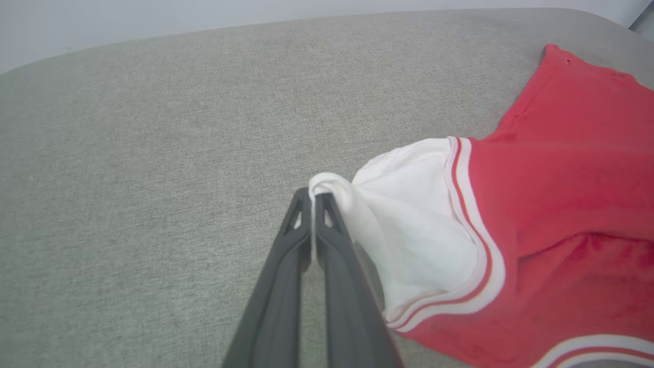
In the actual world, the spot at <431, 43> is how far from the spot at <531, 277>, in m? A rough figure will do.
0.28 m
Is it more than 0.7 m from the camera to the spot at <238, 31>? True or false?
False
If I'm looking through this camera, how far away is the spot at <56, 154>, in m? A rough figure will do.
0.20 m
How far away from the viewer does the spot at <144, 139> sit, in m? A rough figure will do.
0.21 m
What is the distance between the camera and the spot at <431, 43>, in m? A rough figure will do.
0.31 m
